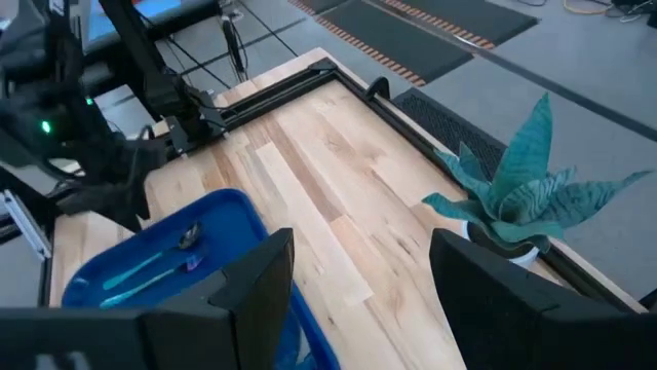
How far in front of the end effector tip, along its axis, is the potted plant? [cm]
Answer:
25.1
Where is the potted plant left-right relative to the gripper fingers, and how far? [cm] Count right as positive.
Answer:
+20.3
